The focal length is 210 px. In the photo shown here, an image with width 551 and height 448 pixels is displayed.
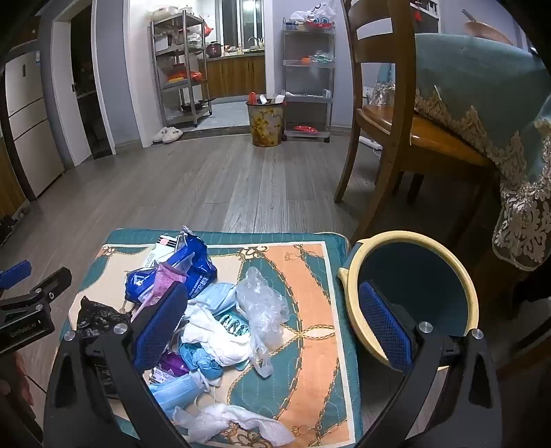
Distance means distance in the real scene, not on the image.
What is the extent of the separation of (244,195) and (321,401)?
0.818m

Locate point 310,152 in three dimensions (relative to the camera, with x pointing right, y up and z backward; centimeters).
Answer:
(23.0, 45.4, -124.1)

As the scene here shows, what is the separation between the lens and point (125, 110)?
1.292 meters

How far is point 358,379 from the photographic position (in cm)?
20.0

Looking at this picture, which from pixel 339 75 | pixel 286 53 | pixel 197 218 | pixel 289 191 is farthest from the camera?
pixel 339 75

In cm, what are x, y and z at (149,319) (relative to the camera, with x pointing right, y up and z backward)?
(-5.0, -3.8, -7.0)

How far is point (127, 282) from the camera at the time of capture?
9.97 inches

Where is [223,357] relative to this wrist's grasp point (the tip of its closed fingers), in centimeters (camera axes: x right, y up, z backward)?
(-5.8, -11.6, -7.6)

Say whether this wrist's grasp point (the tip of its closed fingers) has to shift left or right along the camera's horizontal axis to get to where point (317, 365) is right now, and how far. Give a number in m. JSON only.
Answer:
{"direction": "right", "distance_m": 0.054}

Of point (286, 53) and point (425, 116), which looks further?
point (286, 53)

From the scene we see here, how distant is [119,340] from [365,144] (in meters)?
1.652

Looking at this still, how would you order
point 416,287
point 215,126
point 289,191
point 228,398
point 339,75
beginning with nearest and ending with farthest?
point 228,398
point 416,287
point 289,191
point 339,75
point 215,126

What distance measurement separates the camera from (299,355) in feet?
0.766

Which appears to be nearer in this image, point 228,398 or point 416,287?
point 228,398

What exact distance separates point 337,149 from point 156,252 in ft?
4.143

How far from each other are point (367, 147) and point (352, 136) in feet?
2.670

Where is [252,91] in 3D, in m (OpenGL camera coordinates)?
(-0.317, 2.035, -2.744)

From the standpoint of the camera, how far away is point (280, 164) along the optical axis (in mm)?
1117

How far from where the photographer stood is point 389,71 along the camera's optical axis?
1.849ft

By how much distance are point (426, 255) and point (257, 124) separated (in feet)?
3.874

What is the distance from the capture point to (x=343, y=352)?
22.9 centimetres

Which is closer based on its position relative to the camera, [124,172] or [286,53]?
[286,53]

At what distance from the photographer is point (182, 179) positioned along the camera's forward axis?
1.044 meters

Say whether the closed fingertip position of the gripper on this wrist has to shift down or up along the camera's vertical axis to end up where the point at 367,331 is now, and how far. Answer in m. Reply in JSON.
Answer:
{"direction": "down", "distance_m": 0.094}

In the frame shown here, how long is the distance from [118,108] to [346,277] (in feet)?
6.812

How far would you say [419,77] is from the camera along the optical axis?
43.9cm

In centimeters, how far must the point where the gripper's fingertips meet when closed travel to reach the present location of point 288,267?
21.3
